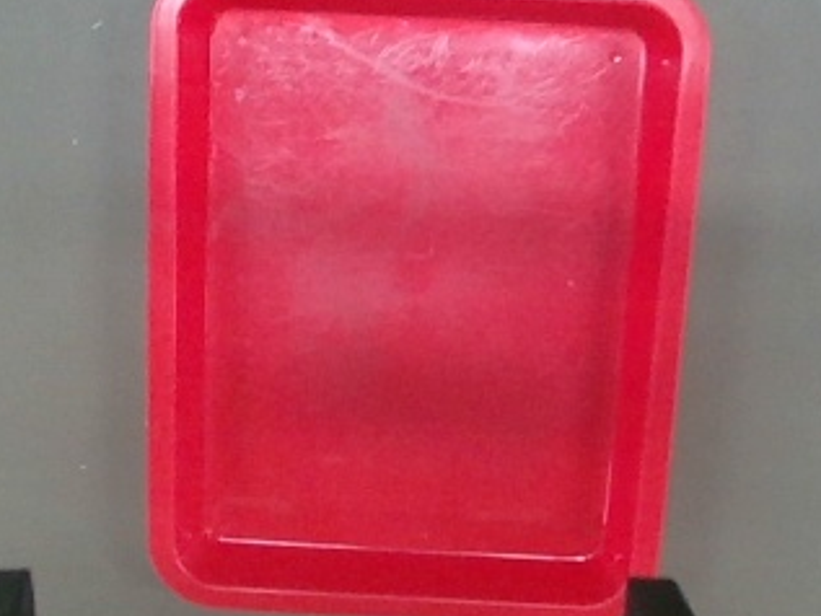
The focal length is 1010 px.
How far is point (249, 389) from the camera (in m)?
0.531
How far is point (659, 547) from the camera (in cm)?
51.7
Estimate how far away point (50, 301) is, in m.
0.525
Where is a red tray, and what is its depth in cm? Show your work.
Location: (426, 172)
Endpoints: (151, 279), (682, 303)
Size in the image = sqrt((682 - 151)^2 + (303 - 279)^2) = 532 px
Actual size ≈ 26.0 cm
Depth = focal length * actual size / size in the image = 1010 * 26.0 / 532 = 49.4 cm
